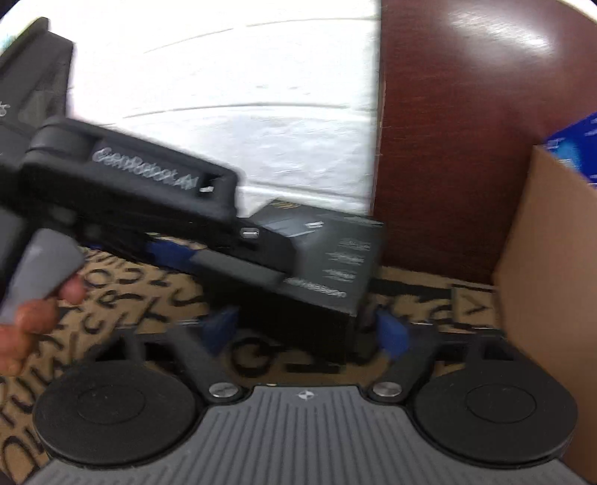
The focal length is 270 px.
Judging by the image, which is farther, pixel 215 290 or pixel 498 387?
pixel 215 290

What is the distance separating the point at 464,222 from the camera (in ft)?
0.644

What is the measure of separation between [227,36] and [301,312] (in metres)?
0.240

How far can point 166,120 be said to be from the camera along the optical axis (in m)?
0.263

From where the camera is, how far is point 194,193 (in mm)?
82

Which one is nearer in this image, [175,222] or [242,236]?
[175,222]

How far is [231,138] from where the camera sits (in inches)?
9.90

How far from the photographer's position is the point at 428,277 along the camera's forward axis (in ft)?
0.721

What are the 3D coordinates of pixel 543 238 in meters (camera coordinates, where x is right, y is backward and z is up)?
(0.135, -0.117, 0.002)

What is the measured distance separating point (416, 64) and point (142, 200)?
0.615 ft

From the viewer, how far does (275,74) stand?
0.675ft

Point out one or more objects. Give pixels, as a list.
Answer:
- cardboard container (548, 262)

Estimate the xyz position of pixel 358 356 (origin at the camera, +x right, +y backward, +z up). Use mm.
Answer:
(31, -155, -69)

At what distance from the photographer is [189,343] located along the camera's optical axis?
76 mm

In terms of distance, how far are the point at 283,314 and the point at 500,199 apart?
0.588 ft

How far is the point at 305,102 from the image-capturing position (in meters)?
0.211

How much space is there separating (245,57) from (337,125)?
4.12 inches

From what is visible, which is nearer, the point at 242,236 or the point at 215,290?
the point at 242,236
